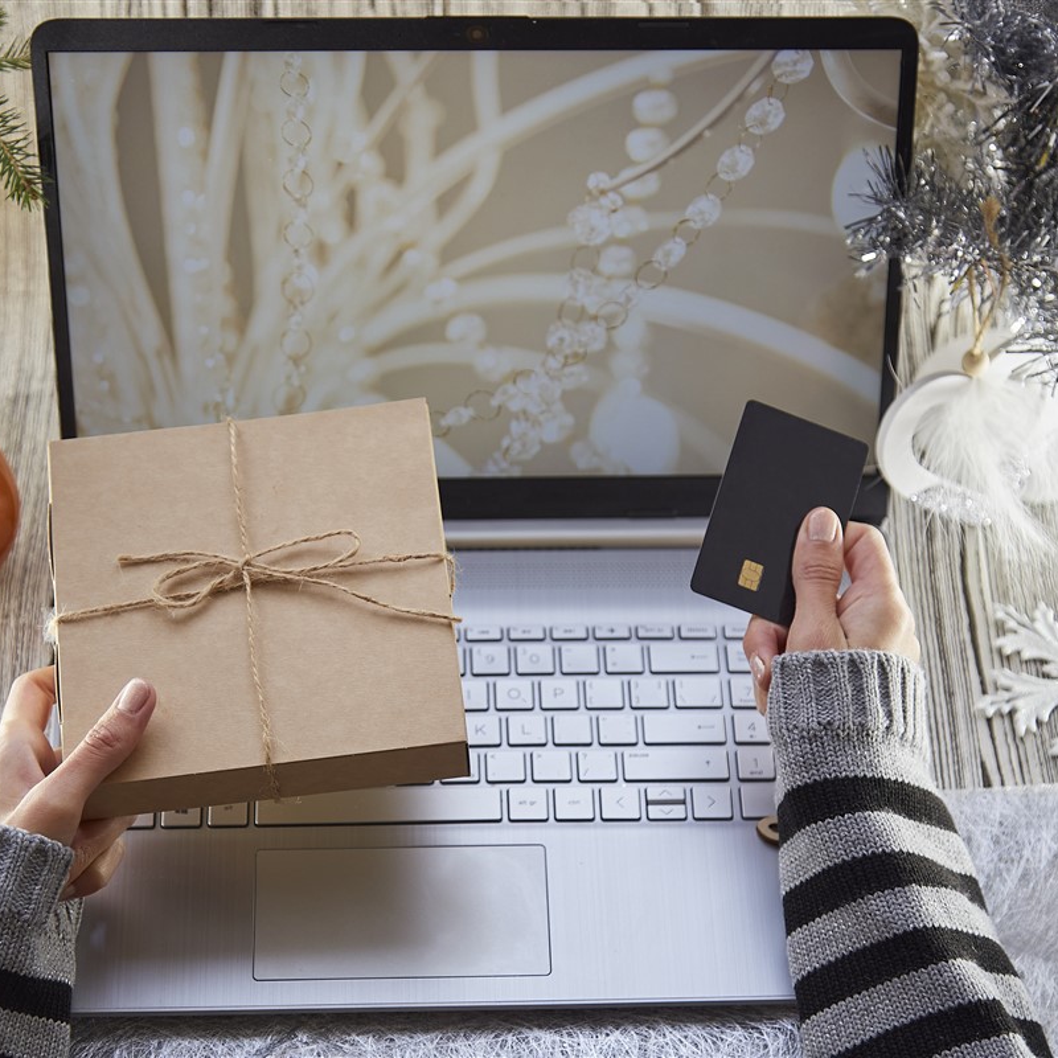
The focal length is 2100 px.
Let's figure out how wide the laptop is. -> It's about 0.359 m across.
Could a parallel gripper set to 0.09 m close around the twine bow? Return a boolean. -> False
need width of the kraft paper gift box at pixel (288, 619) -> My estimate is 0.166 m.
